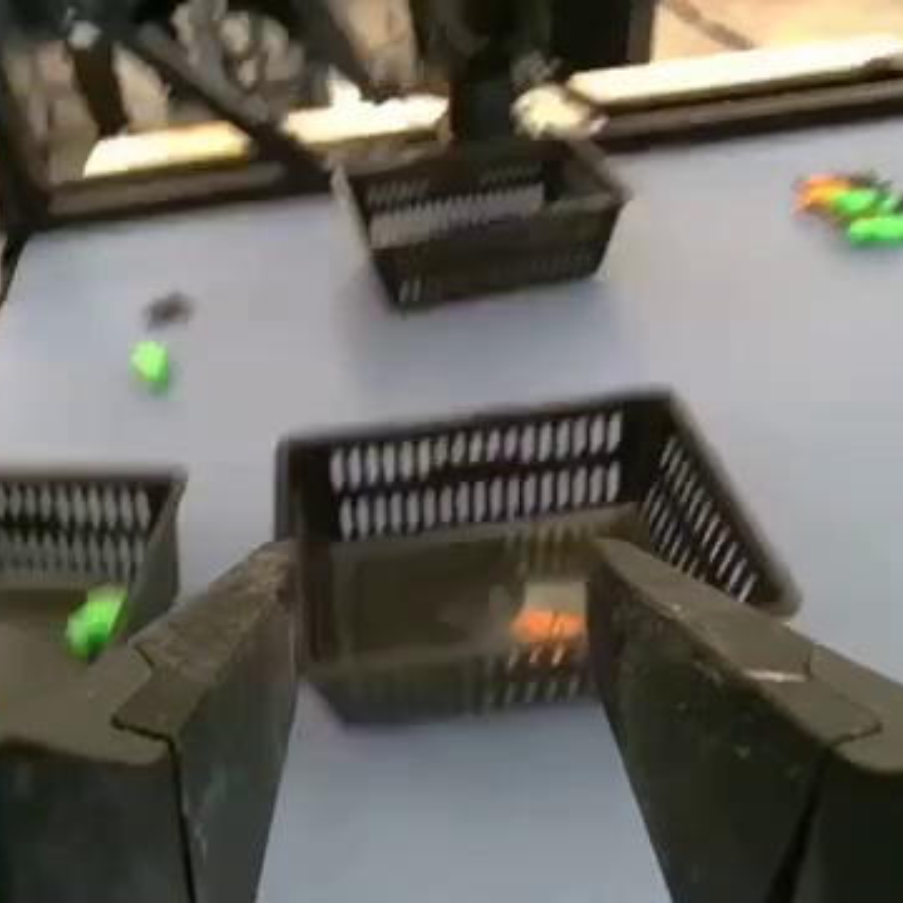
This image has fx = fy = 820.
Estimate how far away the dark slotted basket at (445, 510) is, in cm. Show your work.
Physical size ≈ 10.9 cm
Edge pixels: (515, 409), (556, 697)
Size in the image = sqrt((556 - 515)^2 + (697 - 409)^2) = 291 px
Depth = focal length * physical size / size in the image = 820 * 10.9 / 291 = 30.7 cm
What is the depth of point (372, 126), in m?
0.674
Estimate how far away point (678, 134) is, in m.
0.609
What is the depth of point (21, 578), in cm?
34.6
